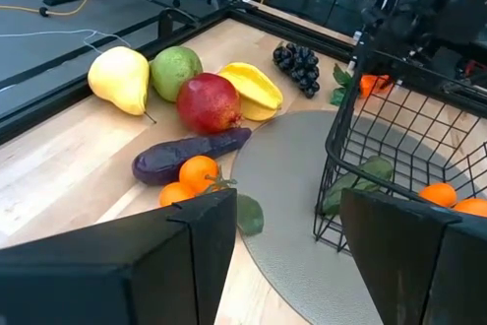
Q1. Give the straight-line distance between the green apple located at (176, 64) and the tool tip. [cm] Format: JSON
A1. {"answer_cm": 39.8}

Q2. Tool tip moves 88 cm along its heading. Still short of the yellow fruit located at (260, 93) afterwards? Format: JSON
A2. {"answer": false}

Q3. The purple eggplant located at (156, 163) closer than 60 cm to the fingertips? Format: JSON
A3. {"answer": true}

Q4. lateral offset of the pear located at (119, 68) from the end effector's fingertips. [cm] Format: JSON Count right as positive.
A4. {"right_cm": -20.3}

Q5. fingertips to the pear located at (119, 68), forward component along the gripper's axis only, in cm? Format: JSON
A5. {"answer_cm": 34.1}

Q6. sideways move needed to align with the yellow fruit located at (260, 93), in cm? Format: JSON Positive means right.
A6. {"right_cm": -1.4}

